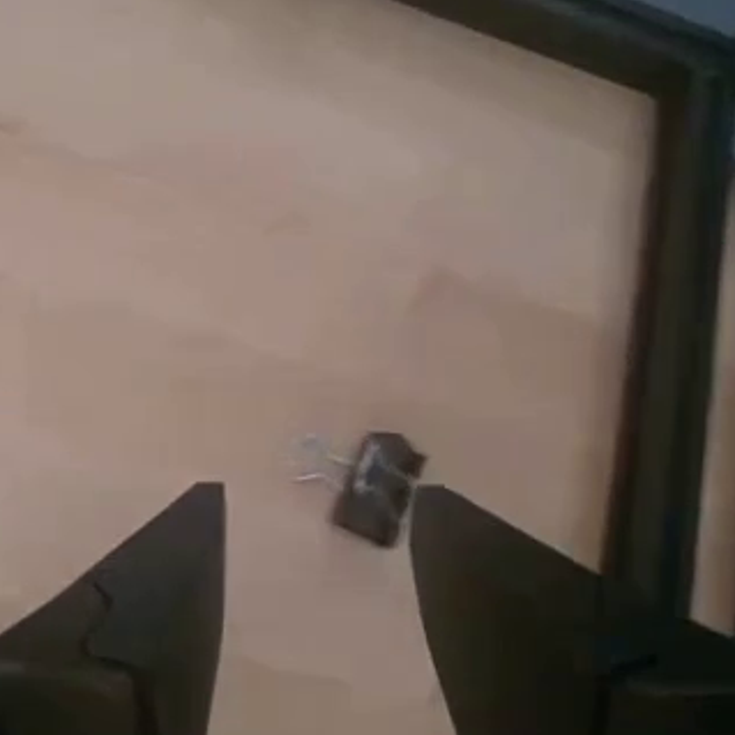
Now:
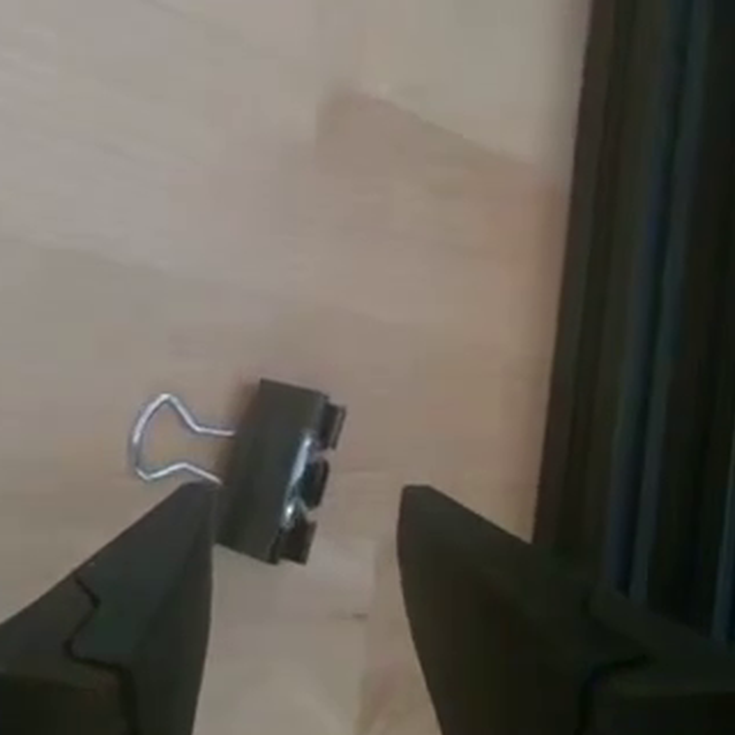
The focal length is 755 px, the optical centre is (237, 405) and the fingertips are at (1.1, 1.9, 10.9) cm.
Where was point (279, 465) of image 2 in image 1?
[381, 483]
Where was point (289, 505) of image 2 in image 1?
[382, 505]
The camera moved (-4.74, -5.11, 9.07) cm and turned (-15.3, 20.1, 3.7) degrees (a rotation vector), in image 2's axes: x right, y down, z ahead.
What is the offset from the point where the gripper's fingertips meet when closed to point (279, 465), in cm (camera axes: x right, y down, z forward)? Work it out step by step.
Same point in image 1: (381, 483)
Lens distortion: small
With the camera's turn undone = (381, 483) rotated by (15.3, -20.1, -3.7) degrees = (110, 277)
Disparity in y = 277 − 465 = -188 px
Pixels from centre = 277 − 405 = -128 px
Depth = (focal length × move down − pixels from centre × move ahead) ÷ disparity = (755 × (-5.11) − (-128) × 9.07) ÷ (-188) = (-3858.05 − (-1160.96)) ÷ (-188) = -2697.09 ÷ (-188) = 14.3 cm
Right of the camera = (x − centre x) × depth ÷ focal length = (279 − 237) × 14.3 ÷ 755 = 0.8 cm
Down from the camera = (y − centre y) × depth ÷ focal length = (465 − 405) × 14.3 ÷ 755 = 1.1 cm
From the fingertips = (right, down, depth) − fingertips = (0.8, 1.1, 14.3) − (1.1, 1.9, 10.9) = (-0.3, -0.8, 3.4) cm
Would the fingertips close on that exact spot? no
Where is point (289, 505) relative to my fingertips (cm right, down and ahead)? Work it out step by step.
Same point in image 1: (382, 505)
Lens distortion: small
With the camera's turn undone = (382, 505) rotated by (15.3, -20.1, -3.7) degrees = (112, 299)
Disparity in y = 299 − 505 = -206 px
Pixels from centre = 299 − 405 = -106 px
Depth = (focal length × move down − pixels from centre × move ahead) ÷ disparity = (755 × (-5.11) − (-106) × 9.07) ÷ (-206) = (-3858.05 − (-961.42)) ÷ (-206) = -2896.63 ÷ (-206) = 14.1 cm
Right of the camera = (x − centre x) × depth ÷ focal length = (289 − 237) × 14.1 ÷ 755 = 1.0 cm
Down from the camera = (y − centre y) × depth ÷ focal length = (505 − 405) × 14.1 ÷ 755 = 1.9 cm
From the fingertips = (right, down, depth) − fingertips = (1.0, 1.9, 14.1) − (1.1, 1.9, 10.9) = (-0.1, 0.0, 3.2) cm
Would the fingertips close on that exact spot? no
